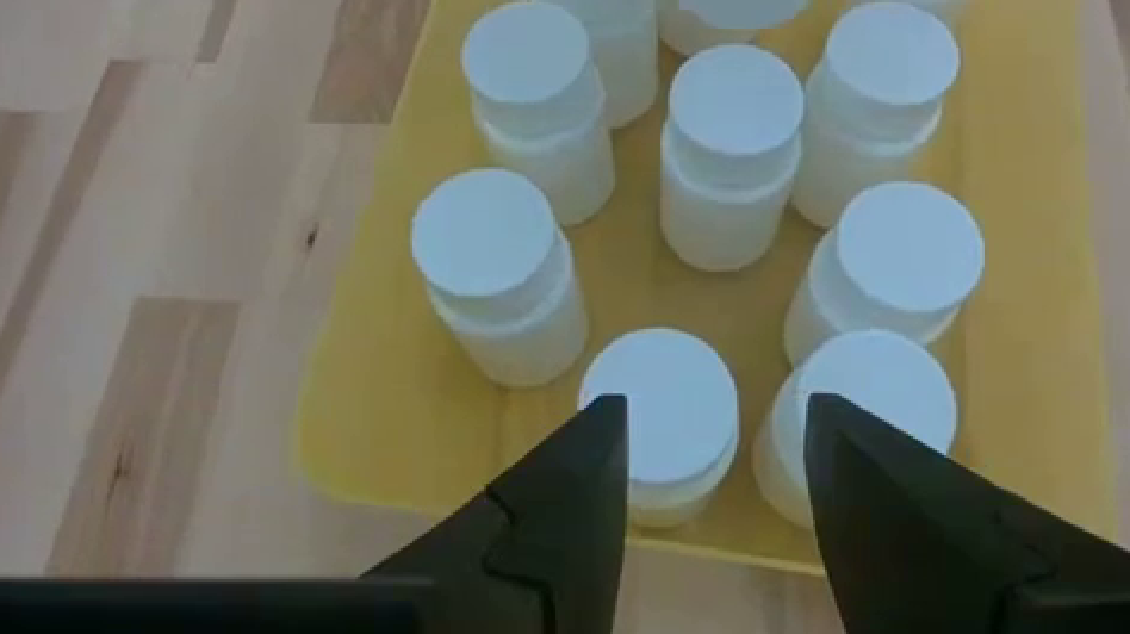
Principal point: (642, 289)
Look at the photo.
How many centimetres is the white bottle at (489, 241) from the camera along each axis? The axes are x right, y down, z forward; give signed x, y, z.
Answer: (-3.8, -1.2, 19.0)
